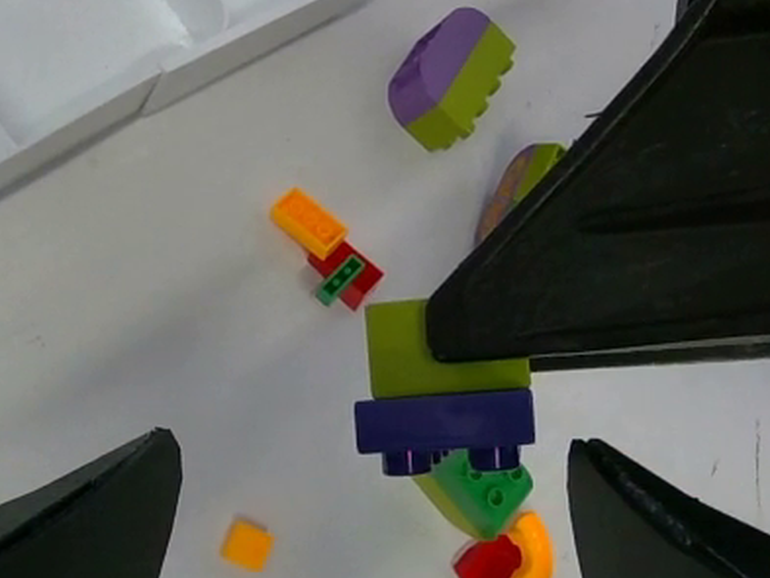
In the pointing direction, the distance still to close between the jaws and the red lego near x=484, y=567 is 8 centimetres.
Lining my fingers up with the red lego near x=484, y=567 takes a sideways move of 5 centimetres right.
